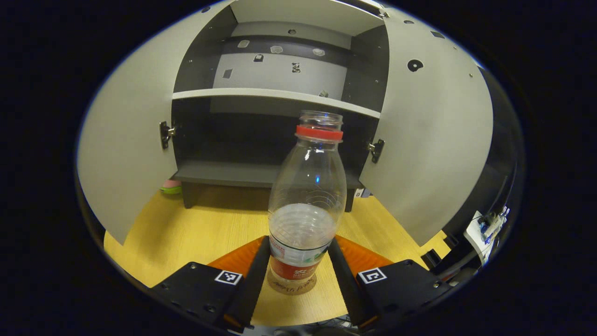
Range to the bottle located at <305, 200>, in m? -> 0.087 m
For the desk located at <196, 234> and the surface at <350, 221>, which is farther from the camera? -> the surface at <350, 221>
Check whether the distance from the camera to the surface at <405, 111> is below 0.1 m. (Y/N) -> N
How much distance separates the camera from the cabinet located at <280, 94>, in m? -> 0.235 m
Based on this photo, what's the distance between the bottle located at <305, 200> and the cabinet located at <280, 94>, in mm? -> 234 mm
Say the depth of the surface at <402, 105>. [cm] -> 21.6 cm
